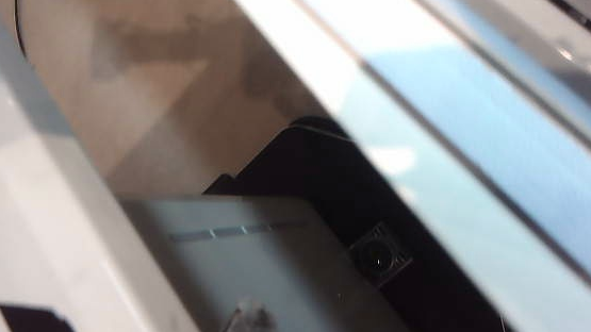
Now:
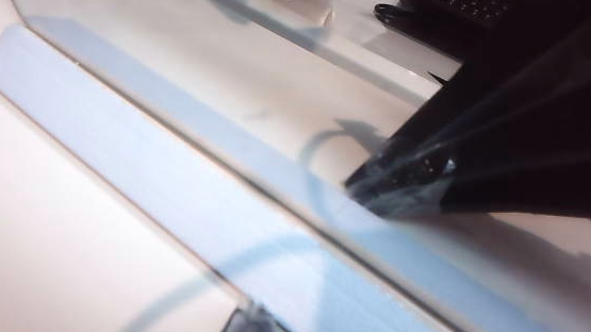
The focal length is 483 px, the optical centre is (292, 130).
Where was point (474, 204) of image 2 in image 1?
out of view
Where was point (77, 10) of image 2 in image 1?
out of view
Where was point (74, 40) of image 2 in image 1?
out of view
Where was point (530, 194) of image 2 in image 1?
on the gripper
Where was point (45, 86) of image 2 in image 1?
out of view
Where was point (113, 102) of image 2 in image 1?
out of view
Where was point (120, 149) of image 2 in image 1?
out of view
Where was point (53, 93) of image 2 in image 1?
out of view
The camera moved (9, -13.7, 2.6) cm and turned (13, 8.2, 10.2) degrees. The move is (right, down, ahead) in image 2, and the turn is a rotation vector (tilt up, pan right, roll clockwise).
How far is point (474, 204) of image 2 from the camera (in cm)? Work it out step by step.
Match in image 1: out of view, so can't triangulate
Depth ≈ 9.2 cm
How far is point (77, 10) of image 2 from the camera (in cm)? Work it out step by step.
Match in image 1: out of view, so can't triangulate
Depth ≈ 13.9 cm
